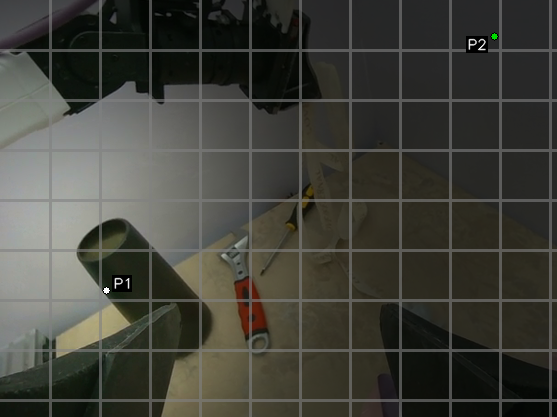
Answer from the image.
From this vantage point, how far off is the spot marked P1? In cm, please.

It's roughly 47.8 cm from the lens.

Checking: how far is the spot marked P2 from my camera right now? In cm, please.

45.4 cm from the camera.

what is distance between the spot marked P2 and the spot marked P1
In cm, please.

It comes to 54.4 cm.

